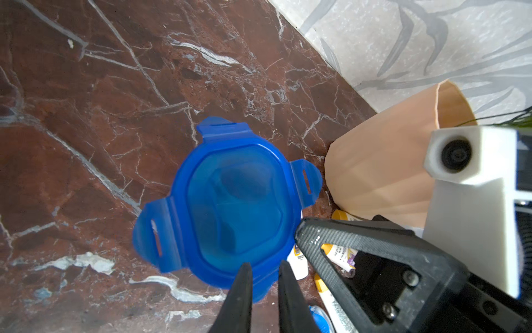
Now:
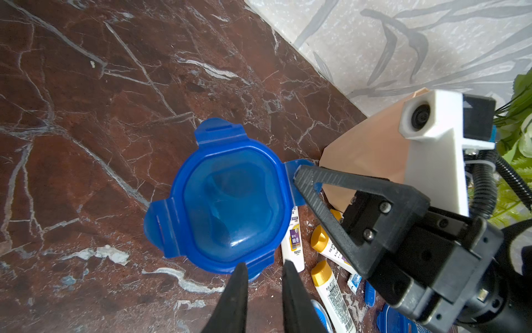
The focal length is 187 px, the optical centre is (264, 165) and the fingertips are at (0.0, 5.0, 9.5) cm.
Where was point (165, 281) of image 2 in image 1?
[156, 291]
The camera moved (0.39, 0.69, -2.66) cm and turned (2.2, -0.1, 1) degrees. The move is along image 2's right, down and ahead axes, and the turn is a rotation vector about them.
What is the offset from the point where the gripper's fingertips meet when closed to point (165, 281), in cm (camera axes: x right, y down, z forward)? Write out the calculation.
Same point in image 1: (156, 291)
Lens distortion: small
With the camera's turn undone = (156, 291) rotated by (-2.2, 0.1, -1) degrees = (156, 304)
Shift in y = 304 - 281 = 23 px
Pixels from centre = 304 - 165 = 139 px
Depth = (focal length · move down - pixels from centre · move ahead) / shift = (187 · 0.69 - 139 · (-2.66)) / 23 = (129.03 - (-369.74)) / 23 = 498.77 / 23 = 21.7 cm
Right of the camera ≈ -11.5 cm
Down from the camera ≈ 12.6 cm
From the fingertips = (right, down, depth) - fingertips = (-11.5, 12.6, 21.7) - (0.0, 5.0, 9.5) = (-11.5, 7.6, 12.2) cm
Is that point where the fingertips would close? no
